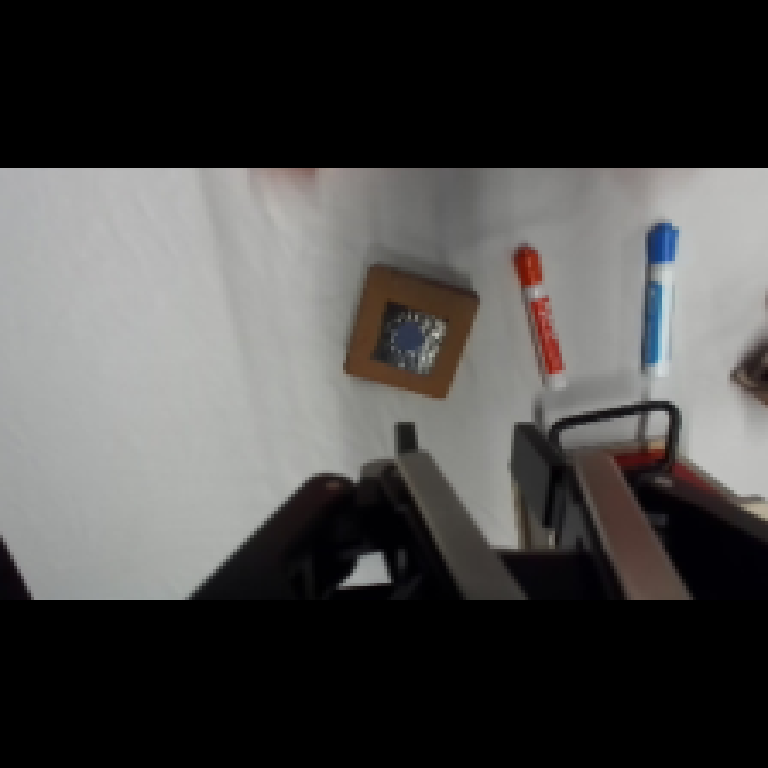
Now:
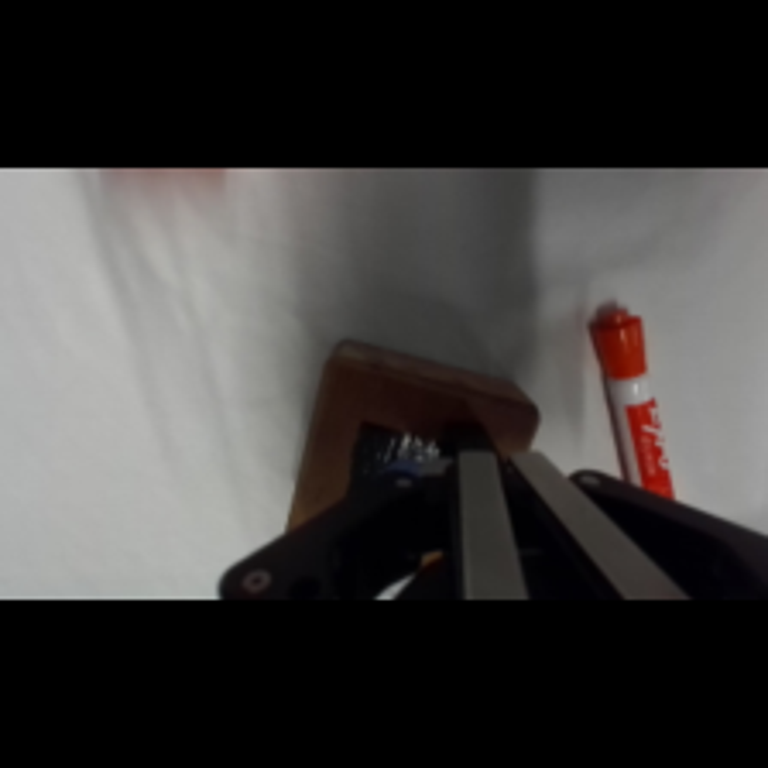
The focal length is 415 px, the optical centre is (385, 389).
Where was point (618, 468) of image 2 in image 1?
[531, 342]
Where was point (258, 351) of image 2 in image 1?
[328, 269]
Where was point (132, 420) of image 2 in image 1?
[255, 309]
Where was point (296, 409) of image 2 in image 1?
[348, 304]
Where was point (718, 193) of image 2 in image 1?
[579, 182]
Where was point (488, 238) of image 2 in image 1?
[456, 206]
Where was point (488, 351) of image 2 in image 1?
[456, 270]
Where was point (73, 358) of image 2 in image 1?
[225, 272]
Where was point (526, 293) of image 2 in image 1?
[477, 237]
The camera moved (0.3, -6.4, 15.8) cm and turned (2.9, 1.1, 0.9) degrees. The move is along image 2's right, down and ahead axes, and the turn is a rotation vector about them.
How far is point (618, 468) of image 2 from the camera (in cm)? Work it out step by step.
In image 1: (531, 342)
Lens distortion: small
With the camera's turn undone = (531, 342) rotated by (-2.9, -1.1, -0.9) degrees = (521, 361)
Parallax in y = 361 - 468 = -107 px
Pixels from centre = 361 - 389 = -28 px
Depth = (focal length * move down - pixels from centre * move ahead) / parallax = (415 * (-6.4) - (-28) * 15.8) / (-107) = (-2656 - (-442.4)) / (-107) = -2213.6 / (-107) = 20.7 cm
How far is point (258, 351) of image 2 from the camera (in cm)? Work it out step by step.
In image 1: (328, 269)
Lens distortion: small
With the camera's turn undone = (328, 269) rotated by (-2.9, -1.1, -0.9) degrees = (319, 292)
Parallax in x = 319 - 258 = 61 px
Pixels from centre = 319 - 385 = -66 px
Depth = (focal length * move right - pixels from centre * move ahead) / parallax = (415 * 0.3 - (-66) * 15.8) / 61 = (124.5 - (-1042.8)) / 61 = 1167.3 / 61 = 19.1 cm
